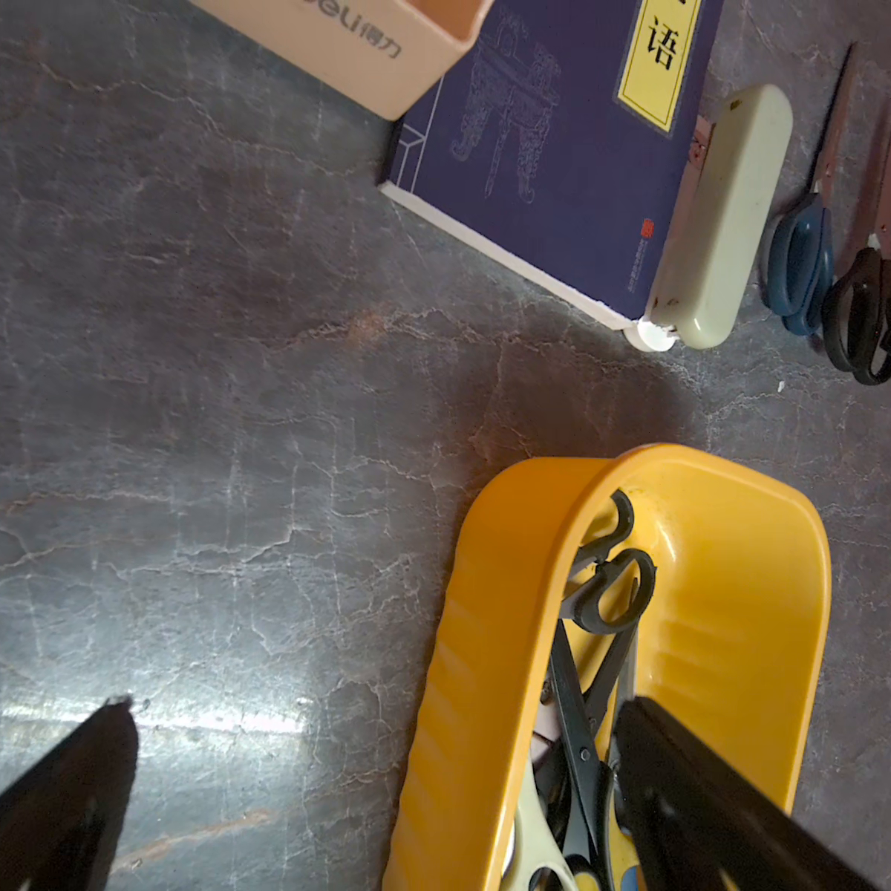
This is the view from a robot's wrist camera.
To center the heaped scissors seen at column 799, row 258 on the gripper's axis, what sideways and vertical motion is required?
1: 9.5 in right / 1.9 in up
2: 9.5 in right / 1.9 in down
3: 9.5 in left / 1.9 in up
4: 9.5 in left / 1.9 in down
1

tool tip to the tall beige file organizer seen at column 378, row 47, in tool frame
1: 0.0 in right / 4.6 in up / 4.5 in forward
2: 0.0 in right / 4.6 in down / 4.5 in forward
1

How far is the heaped scissors seen at column 799, row 258 in front of your fingers, counting only the direction they point?
1: 14.8 in
2: 9.3 in
2

